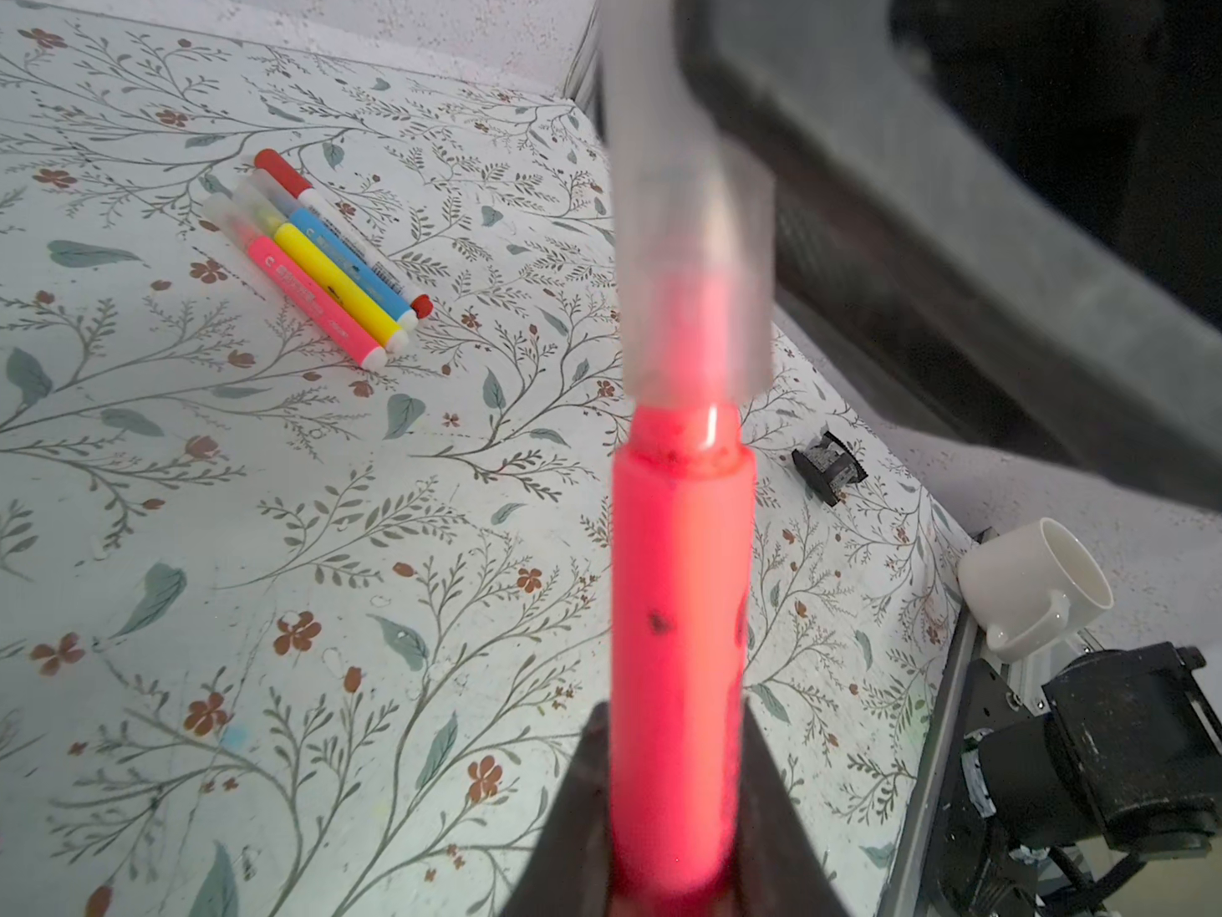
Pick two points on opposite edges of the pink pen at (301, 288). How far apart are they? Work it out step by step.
Real span ≈ 13.8 cm
Endpoints: (207, 198), (382, 366)
Apparent span = √((382 − 207)² + (366 − 198)²) = 243 px
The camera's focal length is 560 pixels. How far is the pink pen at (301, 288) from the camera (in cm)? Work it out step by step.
Distance from the camera = focal length × real span / apparent span = 560 × 13.8 / 243 = 31.8 cm
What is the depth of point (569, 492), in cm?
35.2
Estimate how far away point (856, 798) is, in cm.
33.0
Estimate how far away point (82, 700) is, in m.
0.190
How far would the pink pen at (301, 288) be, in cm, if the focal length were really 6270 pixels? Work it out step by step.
Distance from the camera = focal length × real span / apparent span = 6270 × 13.8 / 243 = 356.1 cm
